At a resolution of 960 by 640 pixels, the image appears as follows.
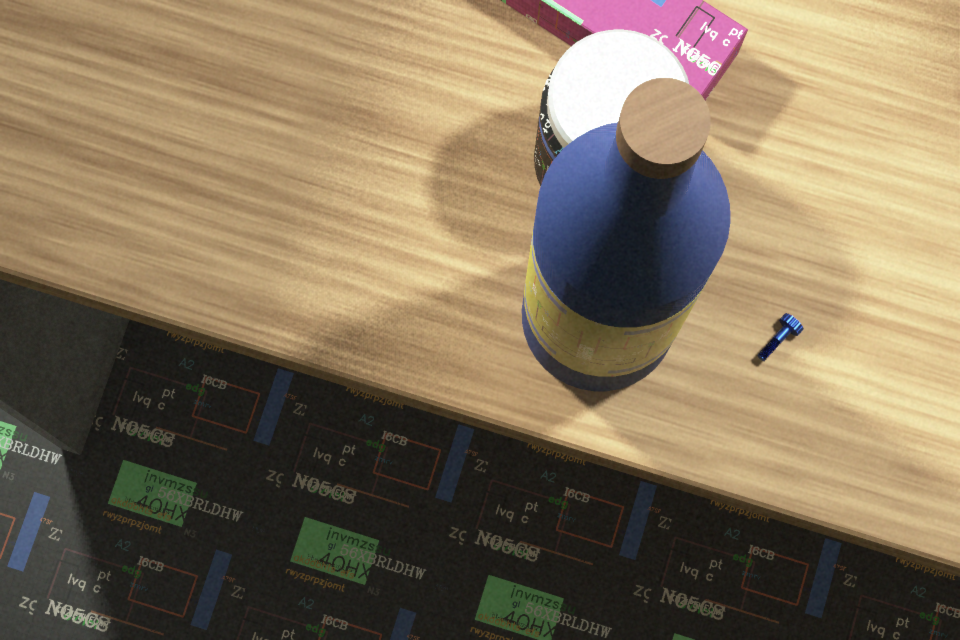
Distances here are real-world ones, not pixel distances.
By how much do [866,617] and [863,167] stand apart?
939mm

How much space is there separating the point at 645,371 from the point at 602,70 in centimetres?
14.7

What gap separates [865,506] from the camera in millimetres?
882

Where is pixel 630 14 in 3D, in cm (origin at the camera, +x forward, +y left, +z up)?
(89.6, -7.3, 14.9)

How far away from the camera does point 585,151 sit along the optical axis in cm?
69.6

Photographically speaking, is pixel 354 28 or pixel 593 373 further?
pixel 354 28

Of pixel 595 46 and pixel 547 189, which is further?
pixel 595 46

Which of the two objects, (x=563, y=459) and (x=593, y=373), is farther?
(x=563, y=459)

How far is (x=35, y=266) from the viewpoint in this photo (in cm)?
90.3

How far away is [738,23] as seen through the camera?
896 mm

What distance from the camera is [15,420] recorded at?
1798 mm

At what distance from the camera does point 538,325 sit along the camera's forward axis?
830mm

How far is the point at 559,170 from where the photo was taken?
0.709 m

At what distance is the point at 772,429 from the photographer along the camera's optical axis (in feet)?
2.918

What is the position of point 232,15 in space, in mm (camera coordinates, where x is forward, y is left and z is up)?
(931, 125, 154)

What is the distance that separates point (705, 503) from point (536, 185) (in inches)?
36.50

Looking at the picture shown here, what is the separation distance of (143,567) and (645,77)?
42.76 inches
